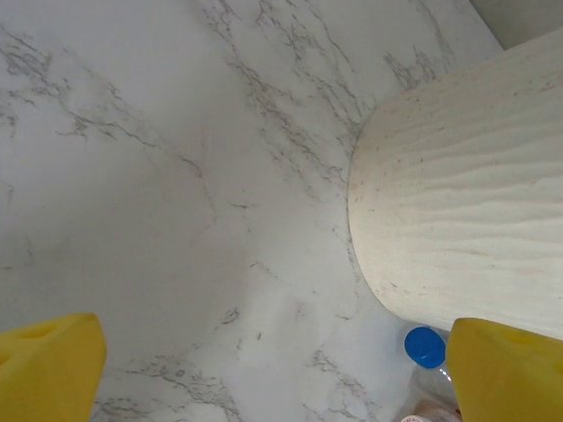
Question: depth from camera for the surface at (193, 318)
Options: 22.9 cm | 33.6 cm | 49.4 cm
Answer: 22.9 cm

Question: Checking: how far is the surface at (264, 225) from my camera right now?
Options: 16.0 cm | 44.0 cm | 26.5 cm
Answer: 26.5 cm

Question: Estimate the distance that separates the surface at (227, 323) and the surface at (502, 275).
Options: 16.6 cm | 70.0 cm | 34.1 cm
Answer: 16.6 cm

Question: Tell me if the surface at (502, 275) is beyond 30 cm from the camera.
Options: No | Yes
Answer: No

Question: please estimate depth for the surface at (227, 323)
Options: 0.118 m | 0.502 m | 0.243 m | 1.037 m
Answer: 0.243 m

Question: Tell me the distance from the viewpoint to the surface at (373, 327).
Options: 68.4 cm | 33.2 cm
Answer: 33.2 cm

